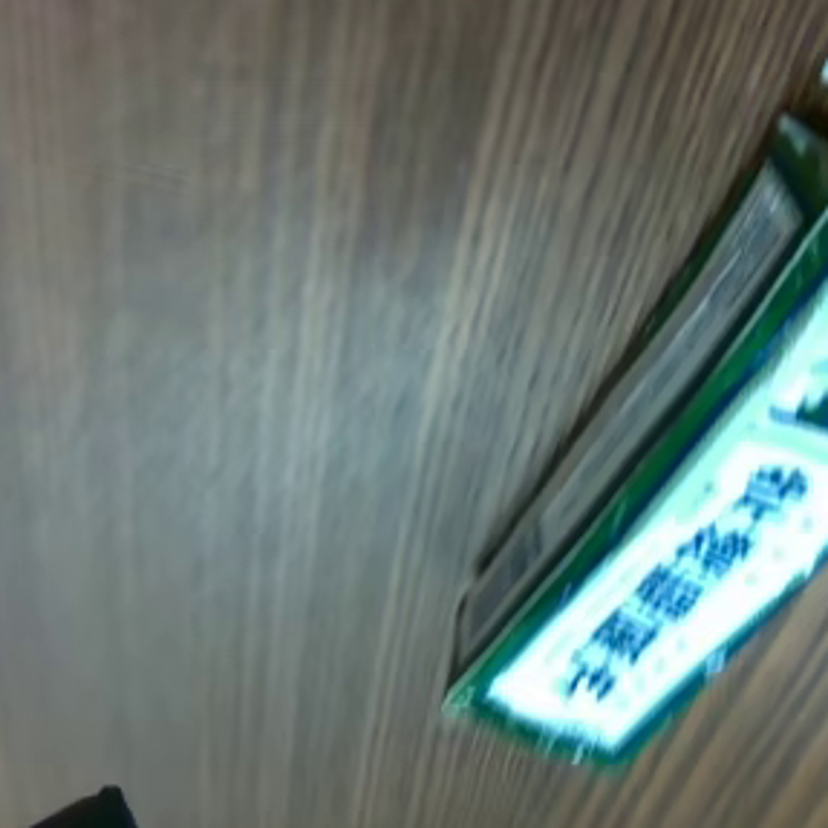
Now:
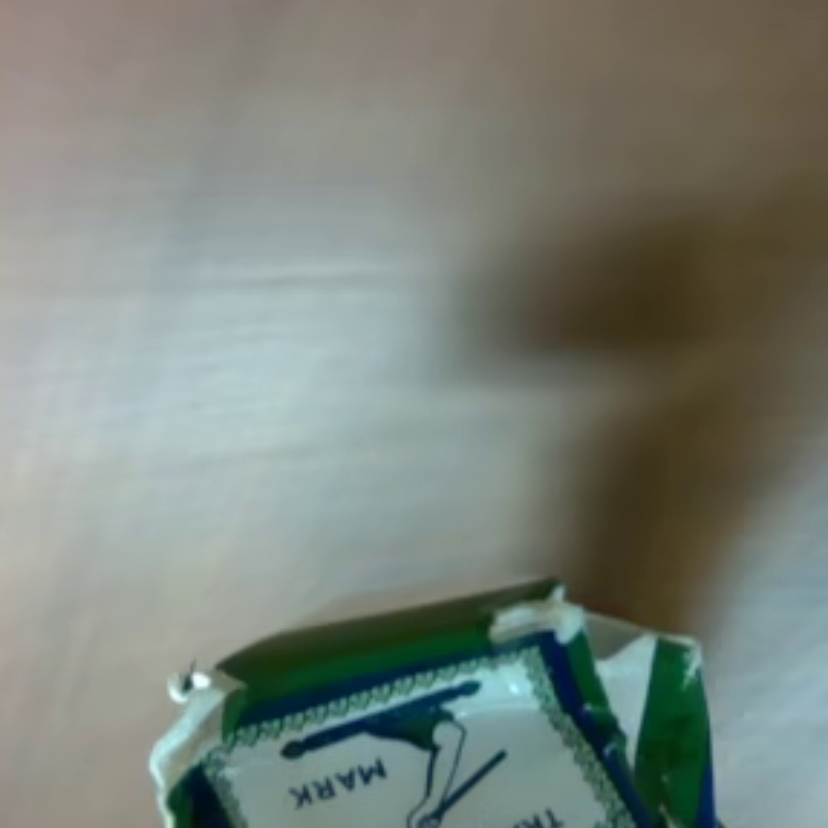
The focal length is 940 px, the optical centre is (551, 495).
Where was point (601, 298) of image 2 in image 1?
out of view
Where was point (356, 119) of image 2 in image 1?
out of view
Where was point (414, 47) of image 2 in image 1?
out of view
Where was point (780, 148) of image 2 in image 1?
out of view
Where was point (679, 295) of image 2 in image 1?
out of view
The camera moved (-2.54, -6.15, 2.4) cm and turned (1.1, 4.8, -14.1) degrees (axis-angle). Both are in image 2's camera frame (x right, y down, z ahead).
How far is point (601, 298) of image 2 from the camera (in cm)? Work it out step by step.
Same point in image 1: out of view, so can't triangulate
Depth ≈ 7.8 cm
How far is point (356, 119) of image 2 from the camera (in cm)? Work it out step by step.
Same point in image 1: out of view, so can't triangulate
Depth ≈ 7.4 cm
